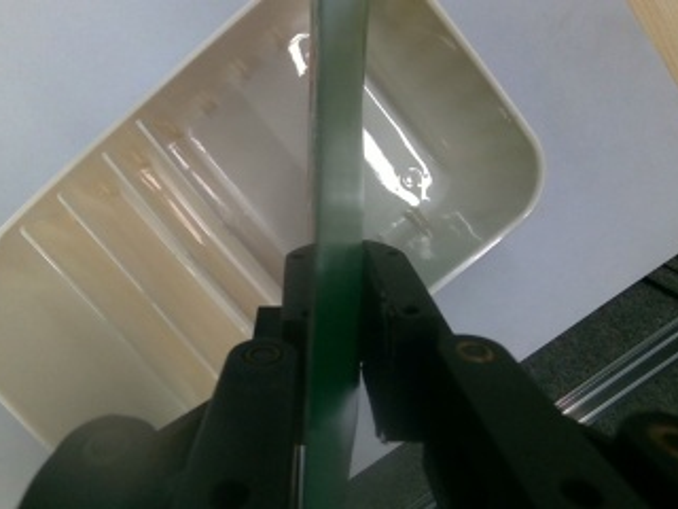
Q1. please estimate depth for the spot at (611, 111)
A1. 27.5 centimetres

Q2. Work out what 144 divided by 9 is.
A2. 16

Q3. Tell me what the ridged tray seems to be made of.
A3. It seems to be made of smooth, glossy plastic.

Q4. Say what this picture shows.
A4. A black robotic gripper holds a long green object seen edge-on above a cream-coloured paint tray on a pale surface.

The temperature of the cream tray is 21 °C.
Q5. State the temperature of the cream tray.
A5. 21 °C

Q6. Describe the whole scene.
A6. A dark gripper at the bottom of the view is closed around a long, narrow green object that runs up the middle of the photo. Behind it, a shiny cream tray with raised ridges and a deeper end sits on a pale bluish surface. A dark grey textured area with a shiny metal-looking strip shows at the lower right.

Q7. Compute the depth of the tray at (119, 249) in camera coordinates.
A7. 25.7 centimetres

